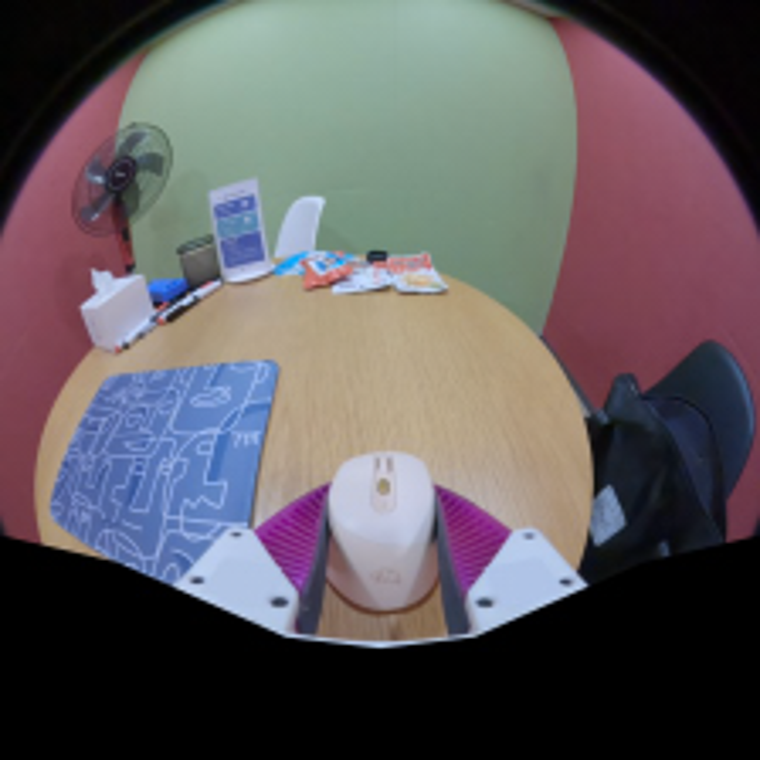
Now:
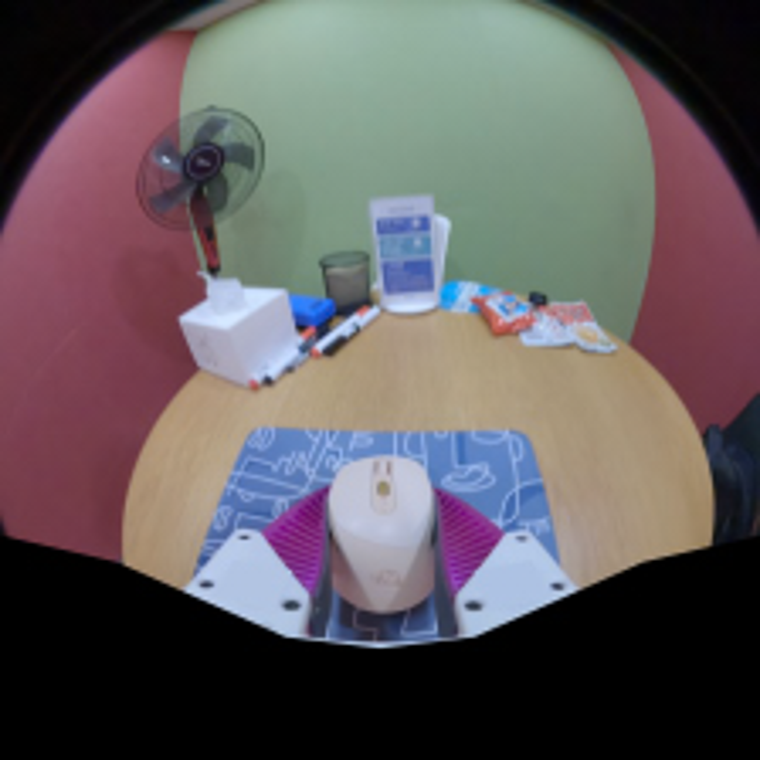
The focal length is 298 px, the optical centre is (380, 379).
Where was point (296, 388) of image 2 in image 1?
[141, 348]
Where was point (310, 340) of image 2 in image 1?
[160, 312]
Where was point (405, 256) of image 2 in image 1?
[238, 233]
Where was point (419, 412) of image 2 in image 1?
[204, 353]
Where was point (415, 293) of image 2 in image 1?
[249, 264]
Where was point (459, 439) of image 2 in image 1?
[220, 369]
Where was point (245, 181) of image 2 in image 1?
[154, 185]
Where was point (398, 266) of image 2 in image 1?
[233, 242]
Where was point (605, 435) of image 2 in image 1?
[378, 363]
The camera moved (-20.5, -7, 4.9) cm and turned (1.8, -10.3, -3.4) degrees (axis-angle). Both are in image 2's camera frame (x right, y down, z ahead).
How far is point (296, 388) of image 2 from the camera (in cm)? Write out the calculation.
Match in image 1: (141, 348)
Lens distortion: too large to triangulate
Depth ~ 37.2 cm
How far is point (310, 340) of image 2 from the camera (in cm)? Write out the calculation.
Match in image 1: (160, 312)
Lens distortion: too large to triangulate
Depth ~ 43.4 cm
